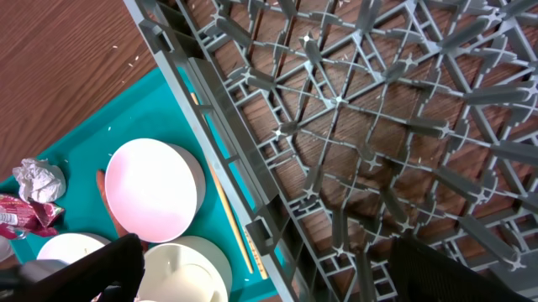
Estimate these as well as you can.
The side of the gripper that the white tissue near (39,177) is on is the left.
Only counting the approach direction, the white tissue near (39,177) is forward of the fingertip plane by 23.7 cm.
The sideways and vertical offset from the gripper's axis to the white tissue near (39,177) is 30.4 cm to the left and 11.2 cm down.
